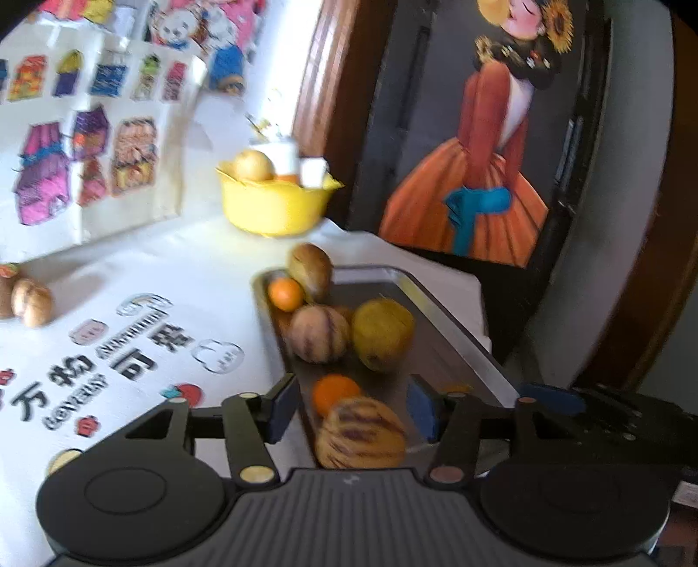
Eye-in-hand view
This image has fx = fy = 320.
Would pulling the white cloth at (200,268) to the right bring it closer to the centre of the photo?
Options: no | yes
yes
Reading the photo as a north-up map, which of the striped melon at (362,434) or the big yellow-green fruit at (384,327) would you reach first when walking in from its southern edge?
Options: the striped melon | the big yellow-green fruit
the striped melon
